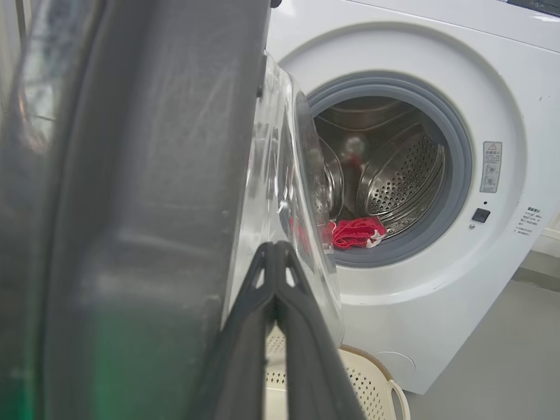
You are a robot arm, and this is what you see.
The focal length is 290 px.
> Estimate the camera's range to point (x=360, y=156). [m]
Around 0.767 m.
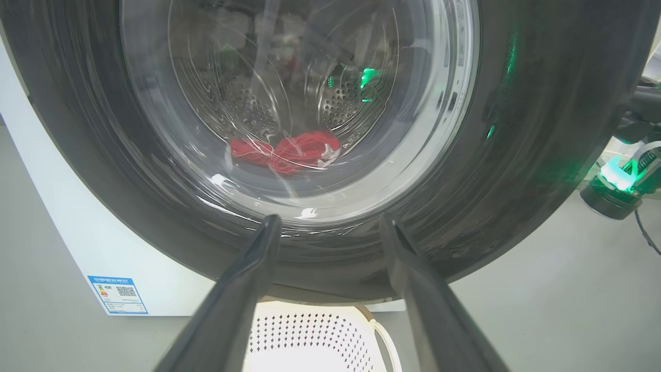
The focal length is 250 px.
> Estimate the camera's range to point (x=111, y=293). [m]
Around 0.387 m.
